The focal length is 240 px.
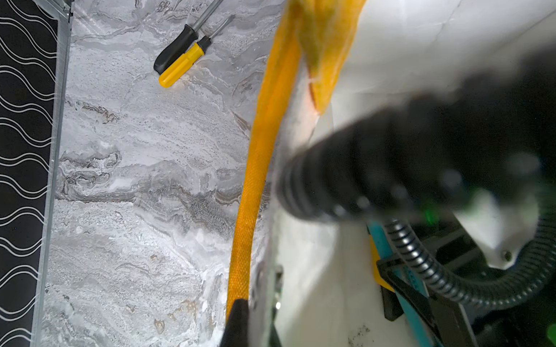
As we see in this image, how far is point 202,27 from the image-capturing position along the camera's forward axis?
0.35 m

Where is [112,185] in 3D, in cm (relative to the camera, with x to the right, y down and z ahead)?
(-23.6, 1.6, 32.2)

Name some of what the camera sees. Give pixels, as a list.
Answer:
- yellow handle (260, 159)

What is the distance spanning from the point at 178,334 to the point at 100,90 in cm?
35.3

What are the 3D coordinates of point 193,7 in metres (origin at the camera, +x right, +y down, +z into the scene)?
(-0.129, -0.238, 0.363)

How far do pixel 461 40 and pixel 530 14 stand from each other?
0.03m

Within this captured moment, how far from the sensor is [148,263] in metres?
0.29

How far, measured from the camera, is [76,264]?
0.31 metres

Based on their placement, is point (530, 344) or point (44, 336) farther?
point (44, 336)

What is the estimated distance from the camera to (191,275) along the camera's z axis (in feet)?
0.93

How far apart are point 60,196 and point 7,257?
100 mm

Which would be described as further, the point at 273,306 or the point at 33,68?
the point at 33,68

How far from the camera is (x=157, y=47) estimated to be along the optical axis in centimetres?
35.8

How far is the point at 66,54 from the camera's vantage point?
1.301 ft

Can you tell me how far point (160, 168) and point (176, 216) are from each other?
67mm

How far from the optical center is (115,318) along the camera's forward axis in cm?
28.3

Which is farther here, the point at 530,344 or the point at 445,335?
the point at 445,335

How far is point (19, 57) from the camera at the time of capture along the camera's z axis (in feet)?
1.18
